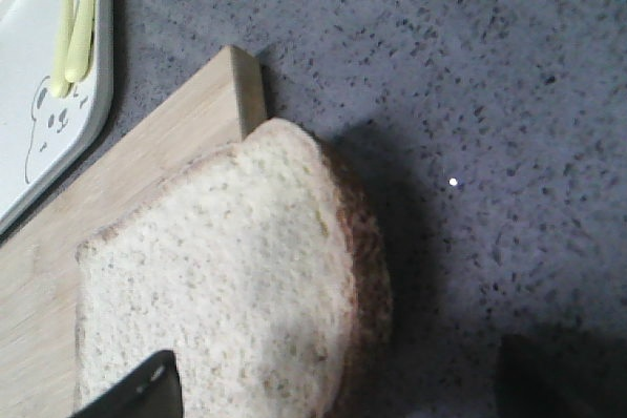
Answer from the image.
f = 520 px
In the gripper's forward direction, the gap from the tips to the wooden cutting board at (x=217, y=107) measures 4.6 in.
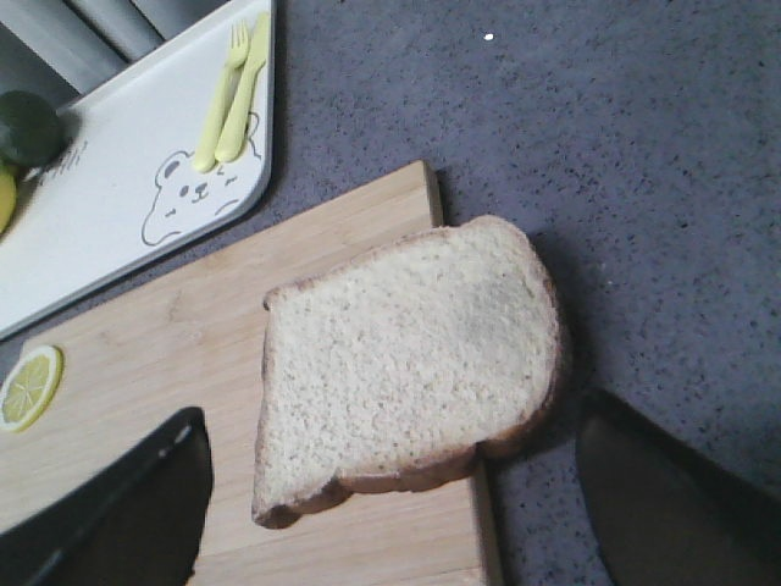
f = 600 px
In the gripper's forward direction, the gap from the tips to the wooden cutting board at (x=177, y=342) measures 8.4 in.
